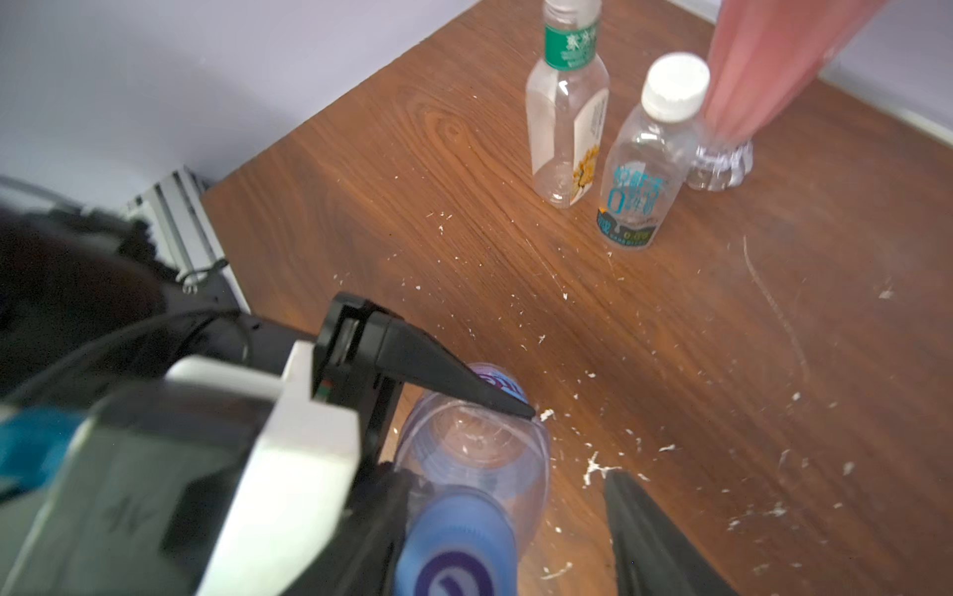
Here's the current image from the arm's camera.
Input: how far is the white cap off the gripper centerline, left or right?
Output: Right 0.123 m
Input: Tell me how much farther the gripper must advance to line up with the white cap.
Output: 0.207 m
